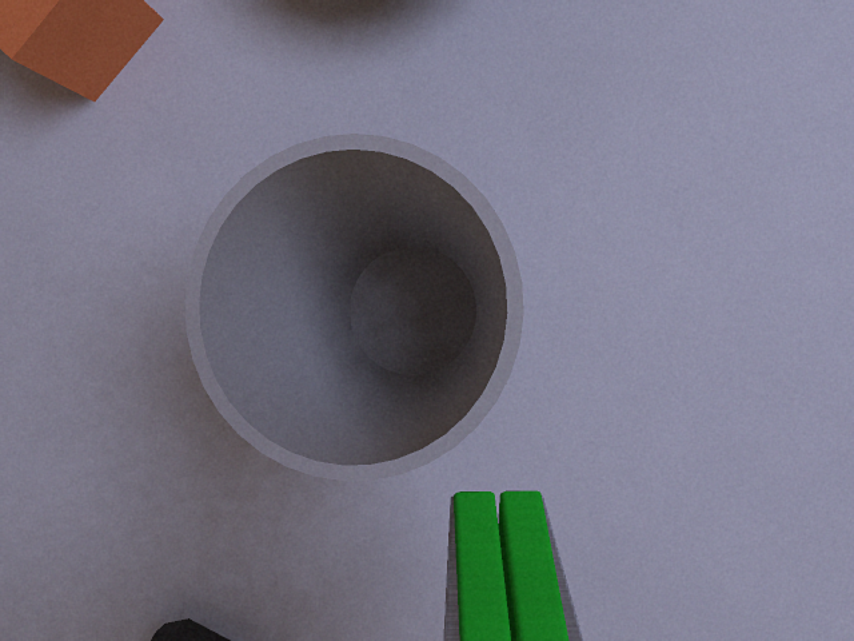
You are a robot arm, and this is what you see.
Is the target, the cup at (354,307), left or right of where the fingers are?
It's left for the cup at (354,307).
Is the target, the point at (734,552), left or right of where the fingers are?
It's right for the point at (734,552).
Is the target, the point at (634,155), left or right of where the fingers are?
It's right for the point at (634,155).
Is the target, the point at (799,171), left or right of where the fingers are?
It's right for the point at (799,171).
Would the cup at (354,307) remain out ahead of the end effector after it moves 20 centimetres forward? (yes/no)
No
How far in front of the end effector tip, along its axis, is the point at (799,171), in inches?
4.3 inches in the pointing direction.
